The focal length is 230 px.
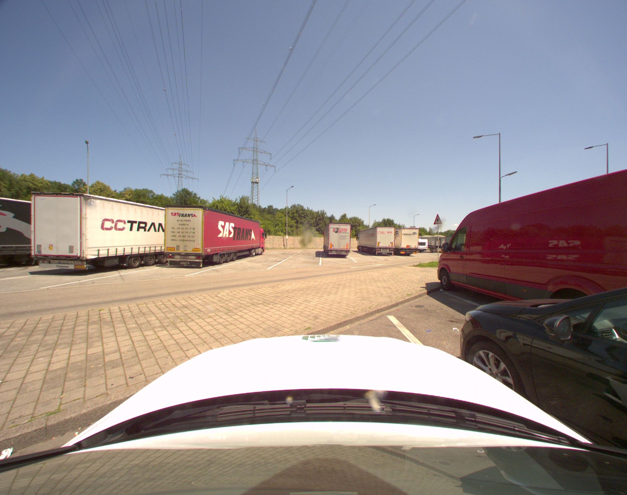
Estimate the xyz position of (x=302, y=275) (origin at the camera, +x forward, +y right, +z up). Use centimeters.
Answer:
(1190, -77, -146)

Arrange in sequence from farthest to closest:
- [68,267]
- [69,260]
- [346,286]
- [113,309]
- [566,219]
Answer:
1. [69,260]
2. [68,267]
3. [346,286]
4. [113,309]
5. [566,219]

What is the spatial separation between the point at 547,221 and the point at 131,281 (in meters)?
14.3

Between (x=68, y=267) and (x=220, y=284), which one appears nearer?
(x=220, y=284)

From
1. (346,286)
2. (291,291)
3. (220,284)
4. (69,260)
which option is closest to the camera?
(291,291)

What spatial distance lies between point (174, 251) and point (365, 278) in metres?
12.5

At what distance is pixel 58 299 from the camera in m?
6.79

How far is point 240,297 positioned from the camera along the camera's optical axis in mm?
6365

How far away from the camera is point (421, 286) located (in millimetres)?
8195

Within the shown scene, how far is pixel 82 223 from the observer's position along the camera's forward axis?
1141cm

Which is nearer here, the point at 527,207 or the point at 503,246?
the point at 527,207

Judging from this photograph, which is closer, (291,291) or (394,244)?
(291,291)

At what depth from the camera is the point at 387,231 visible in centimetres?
3183

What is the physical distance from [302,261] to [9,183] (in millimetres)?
107343

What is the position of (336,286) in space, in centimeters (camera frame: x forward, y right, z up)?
(805, 63, -137)

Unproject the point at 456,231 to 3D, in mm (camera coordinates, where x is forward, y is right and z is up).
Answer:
(7451, 4402, 450)

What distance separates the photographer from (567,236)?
12.4 ft

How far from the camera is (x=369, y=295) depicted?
6744 mm

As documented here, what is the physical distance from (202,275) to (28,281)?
22.4 ft

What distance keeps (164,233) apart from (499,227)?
19.4 metres

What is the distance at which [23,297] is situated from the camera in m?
7.32

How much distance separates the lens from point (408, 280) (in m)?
9.39

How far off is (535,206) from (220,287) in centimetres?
884
